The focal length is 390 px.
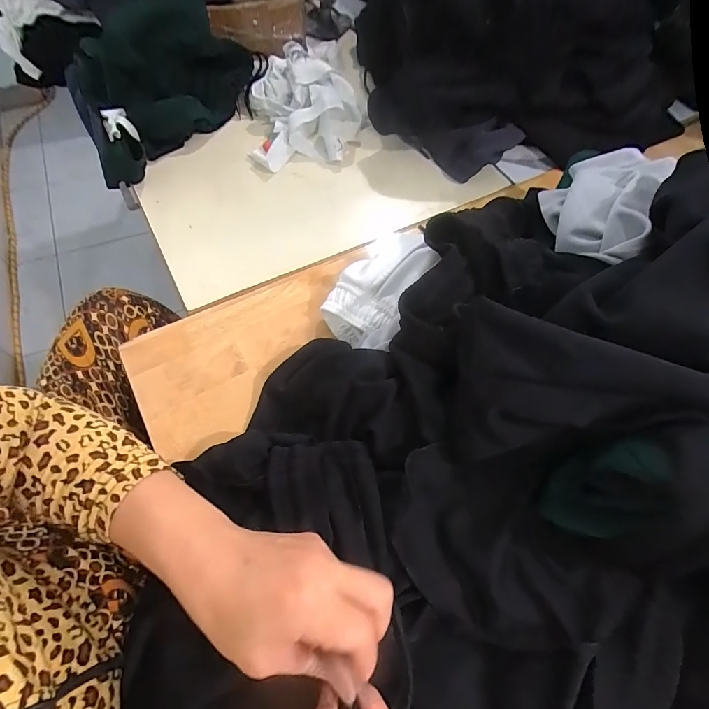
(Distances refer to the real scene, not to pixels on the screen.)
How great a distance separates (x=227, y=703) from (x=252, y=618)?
113mm

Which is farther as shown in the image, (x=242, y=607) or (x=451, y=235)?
(x=451, y=235)

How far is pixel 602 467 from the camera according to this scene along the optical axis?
26.8 cm

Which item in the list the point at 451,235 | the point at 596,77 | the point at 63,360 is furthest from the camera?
the point at 596,77

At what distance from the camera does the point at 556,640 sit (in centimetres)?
27.8

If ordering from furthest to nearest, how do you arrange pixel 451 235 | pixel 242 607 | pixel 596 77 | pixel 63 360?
pixel 596 77 > pixel 63 360 > pixel 451 235 > pixel 242 607

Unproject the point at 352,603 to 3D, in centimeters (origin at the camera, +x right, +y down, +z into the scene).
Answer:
(-0.1, 13.5, 21.3)

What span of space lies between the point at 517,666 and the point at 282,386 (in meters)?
0.30

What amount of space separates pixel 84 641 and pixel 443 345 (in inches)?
13.49

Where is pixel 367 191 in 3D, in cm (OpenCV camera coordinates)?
(2.1, -26.3, 63.1)

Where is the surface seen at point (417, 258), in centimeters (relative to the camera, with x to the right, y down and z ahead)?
(7.1, -11.0, 44.6)

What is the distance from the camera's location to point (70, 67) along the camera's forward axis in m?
0.60

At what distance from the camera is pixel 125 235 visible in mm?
1344

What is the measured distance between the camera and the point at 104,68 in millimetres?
563

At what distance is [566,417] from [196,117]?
672 mm

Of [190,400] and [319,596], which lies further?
[190,400]

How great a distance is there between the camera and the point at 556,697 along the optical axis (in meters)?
0.27

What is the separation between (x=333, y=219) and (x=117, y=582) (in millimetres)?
562

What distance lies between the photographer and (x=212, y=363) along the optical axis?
1.457 feet

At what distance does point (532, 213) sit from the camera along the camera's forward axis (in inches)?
17.95

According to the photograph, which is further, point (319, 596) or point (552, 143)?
point (552, 143)

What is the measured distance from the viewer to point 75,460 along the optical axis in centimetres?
27.0

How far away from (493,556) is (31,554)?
1.229 feet
